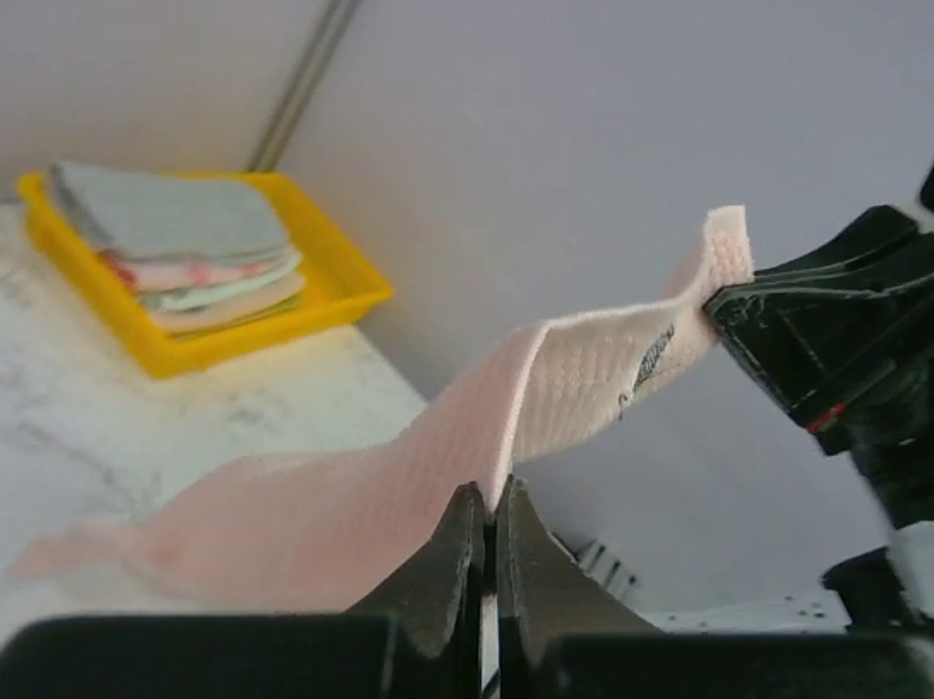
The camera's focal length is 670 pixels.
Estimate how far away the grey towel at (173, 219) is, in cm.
73.2
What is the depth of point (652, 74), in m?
0.733
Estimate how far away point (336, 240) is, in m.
0.931
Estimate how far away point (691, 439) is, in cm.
84.4
